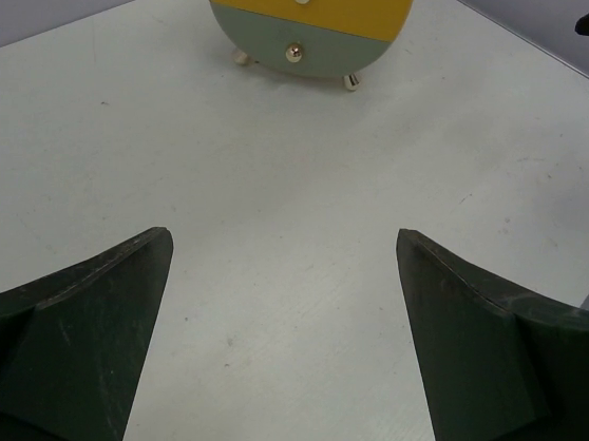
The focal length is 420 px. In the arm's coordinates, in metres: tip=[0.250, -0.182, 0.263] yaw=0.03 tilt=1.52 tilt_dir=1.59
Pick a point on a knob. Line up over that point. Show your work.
Knob: pixel (295, 51)
Going straight down, the gripper lands at: (260, 385)
Gap right in the image ≈ 0.018 m
Gap up in the image ≈ 0.360 m
Image right, in the arm's axes = (cos(yaw), sin(yaw)) = (cos(0.03), sin(0.03)) = (1.000, 0.030)
Image up, in the arm's axes = (-sin(yaw), cos(yaw)) = (-0.030, 1.000)
Move = gap right · image right + gap up · image up = 0.018 · (1.000, 0.030) + 0.360 · (-0.030, 1.000) = (0.007, 0.361) m
New position = tip + move = (0.250, -0.182) + (0.007, 0.361) = (0.257, 0.179) m
Distance to move = √(0.007² + 0.361²) = 0.361 m
Already lined up (within 0.02 m)? 0.361 ≥ 0.02, so no
